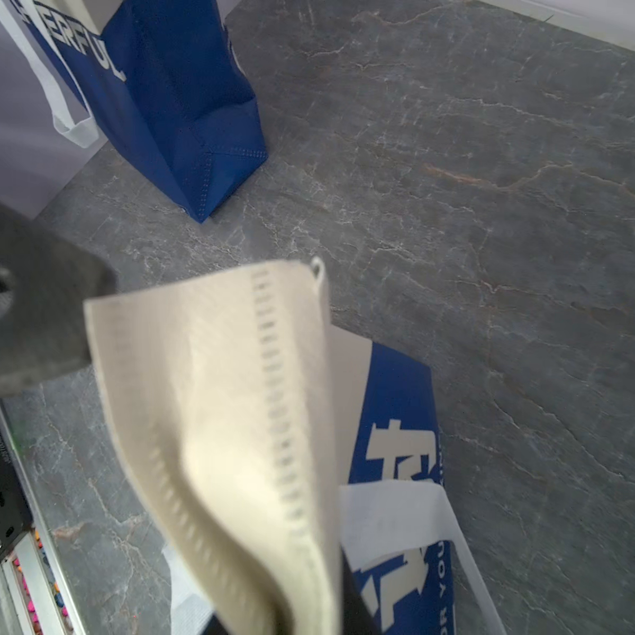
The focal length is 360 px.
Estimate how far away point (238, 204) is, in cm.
41.2
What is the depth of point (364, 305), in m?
0.33
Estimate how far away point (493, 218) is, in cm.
31.7
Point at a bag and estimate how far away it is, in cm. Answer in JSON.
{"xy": [144, 62], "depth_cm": 28.3}
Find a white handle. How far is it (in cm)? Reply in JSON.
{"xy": [67, 128], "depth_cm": 34.8}
